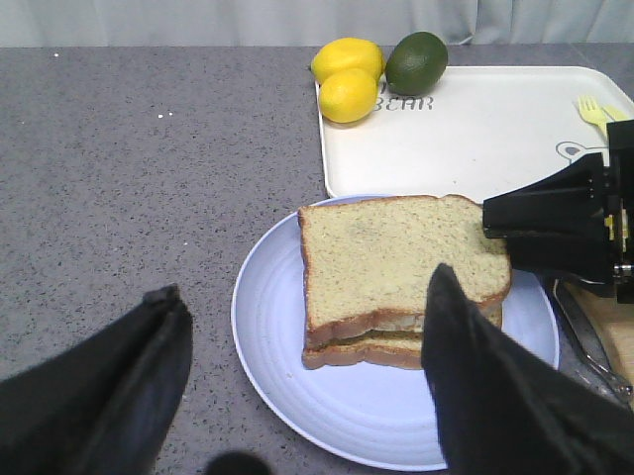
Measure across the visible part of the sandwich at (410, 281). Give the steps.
Actual size ≈ 14.1 cm
Edge pixels: (304, 285), (510, 279)
Size in the image = √((510 - 304)² + (285 - 279)²) = 206 px
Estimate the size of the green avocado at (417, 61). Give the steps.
Actual size ≈ 7.8 cm
Edge pixels: (396, 93), (435, 36)
Size in the image = √((435 - 396)² + (93 - 36)²) = 69 px
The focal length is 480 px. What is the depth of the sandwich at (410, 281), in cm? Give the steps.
Distance = focal length × actual size / size in the image = 480 × 14.1 / 206 = 32.9 cm
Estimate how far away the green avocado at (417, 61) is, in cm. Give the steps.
Distance = focal length × actual size / size in the image = 480 × 7.8 / 69 = 54.3 cm
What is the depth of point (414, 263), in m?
0.331
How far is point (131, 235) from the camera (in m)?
0.425
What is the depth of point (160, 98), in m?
0.588
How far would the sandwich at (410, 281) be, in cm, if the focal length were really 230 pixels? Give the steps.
Distance = focal length × actual size / size in the image = 230 × 14.1 / 206 = 15.7 cm
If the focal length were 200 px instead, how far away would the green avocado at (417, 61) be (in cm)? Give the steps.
Distance = focal length × actual size / size in the image = 200 × 7.8 / 69 = 22.6 cm
